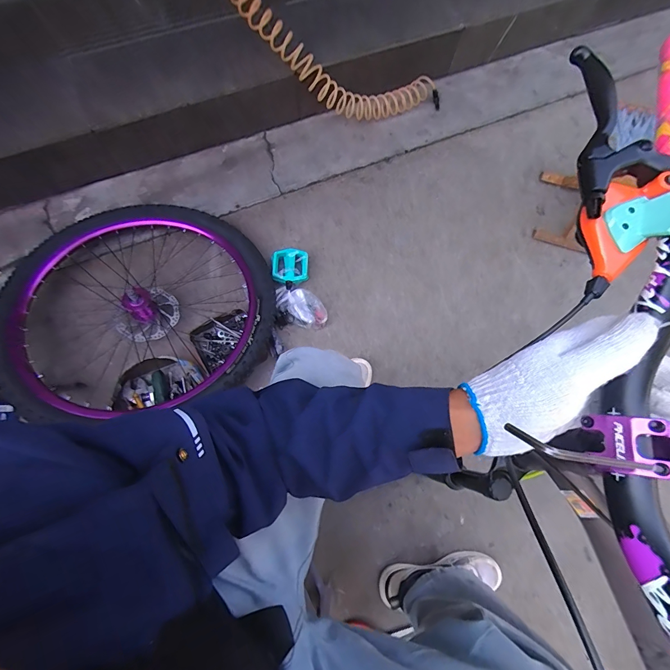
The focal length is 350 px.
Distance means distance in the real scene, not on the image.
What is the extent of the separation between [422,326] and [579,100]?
3.257 ft

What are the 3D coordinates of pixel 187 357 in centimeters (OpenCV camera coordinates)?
(-38.4, 5.9, 91.6)

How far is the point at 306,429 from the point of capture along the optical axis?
313 millimetres

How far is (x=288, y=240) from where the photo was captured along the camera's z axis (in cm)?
104.8

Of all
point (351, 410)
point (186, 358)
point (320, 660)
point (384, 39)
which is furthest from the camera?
point (384, 39)

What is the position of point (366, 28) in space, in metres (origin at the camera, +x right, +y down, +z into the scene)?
(0.092, -0.906, 1.043)

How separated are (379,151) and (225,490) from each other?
3.663 ft

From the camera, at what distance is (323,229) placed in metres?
1.057

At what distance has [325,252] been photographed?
1044mm

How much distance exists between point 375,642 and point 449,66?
1.544 meters

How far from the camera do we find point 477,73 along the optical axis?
1237mm

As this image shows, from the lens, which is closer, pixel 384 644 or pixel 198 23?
pixel 384 644

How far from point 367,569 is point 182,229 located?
1004 millimetres

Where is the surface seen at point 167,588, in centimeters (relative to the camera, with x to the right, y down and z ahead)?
(-10.2, 15.4, 21.4)

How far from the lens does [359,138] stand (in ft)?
3.749

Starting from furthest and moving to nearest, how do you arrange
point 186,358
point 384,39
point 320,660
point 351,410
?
point 384,39 → point 186,358 → point 320,660 → point 351,410

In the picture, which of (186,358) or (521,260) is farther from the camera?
(521,260)

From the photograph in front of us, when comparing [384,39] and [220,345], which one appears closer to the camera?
[220,345]

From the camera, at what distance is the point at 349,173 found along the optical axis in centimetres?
110.8

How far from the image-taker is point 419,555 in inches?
32.82

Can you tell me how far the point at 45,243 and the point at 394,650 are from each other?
45.95 inches

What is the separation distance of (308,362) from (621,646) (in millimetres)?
978

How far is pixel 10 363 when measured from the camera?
0.812 meters
